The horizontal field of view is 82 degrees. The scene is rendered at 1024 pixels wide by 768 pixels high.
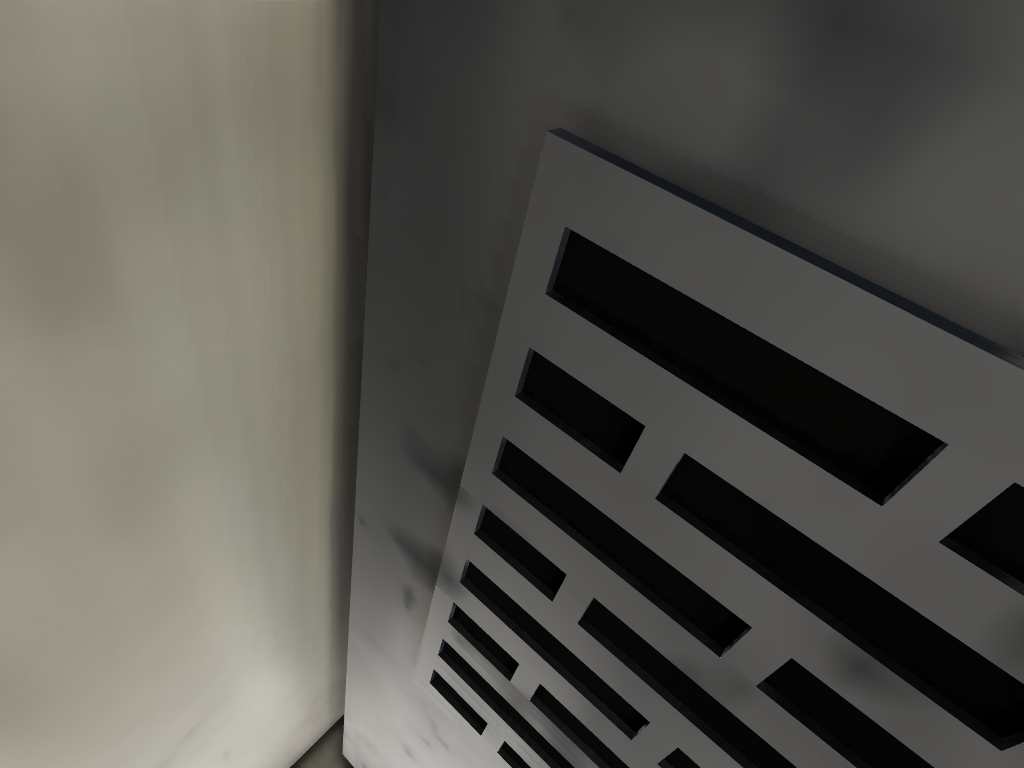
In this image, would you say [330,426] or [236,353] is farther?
[330,426]

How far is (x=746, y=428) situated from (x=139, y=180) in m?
0.090

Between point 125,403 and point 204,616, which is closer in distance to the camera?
point 125,403

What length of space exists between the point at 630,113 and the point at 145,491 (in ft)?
0.376

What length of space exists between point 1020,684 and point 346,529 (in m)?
0.175

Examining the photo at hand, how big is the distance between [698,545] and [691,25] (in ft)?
0.211

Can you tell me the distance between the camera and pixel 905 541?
64mm

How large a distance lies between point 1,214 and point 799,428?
0.101m

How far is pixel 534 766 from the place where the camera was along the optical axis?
0.152m

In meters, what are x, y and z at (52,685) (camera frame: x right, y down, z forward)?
(-0.101, 0.066, 0.129)

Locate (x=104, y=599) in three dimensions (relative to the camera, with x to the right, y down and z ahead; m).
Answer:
(-0.088, 0.047, 0.127)

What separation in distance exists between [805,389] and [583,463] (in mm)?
35

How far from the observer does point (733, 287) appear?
6.4 centimetres

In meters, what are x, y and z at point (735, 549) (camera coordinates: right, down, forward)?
(0.031, 0.023, 0.081)

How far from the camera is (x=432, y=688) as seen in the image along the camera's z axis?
17.4 cm

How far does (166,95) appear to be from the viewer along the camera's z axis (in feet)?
0.265

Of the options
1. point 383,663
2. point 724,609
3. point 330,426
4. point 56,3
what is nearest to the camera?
point 56,3

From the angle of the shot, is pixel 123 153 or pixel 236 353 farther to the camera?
pixel 236 353

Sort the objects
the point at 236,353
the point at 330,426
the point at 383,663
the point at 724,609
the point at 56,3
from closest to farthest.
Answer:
the point at 56,3, the point at 724,609, the point at 236,353, the point at 330,426, the point at 383,663

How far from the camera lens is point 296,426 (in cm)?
14.5

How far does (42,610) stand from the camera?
115 mm

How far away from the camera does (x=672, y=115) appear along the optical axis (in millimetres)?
63

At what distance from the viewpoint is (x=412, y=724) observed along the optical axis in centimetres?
21.1
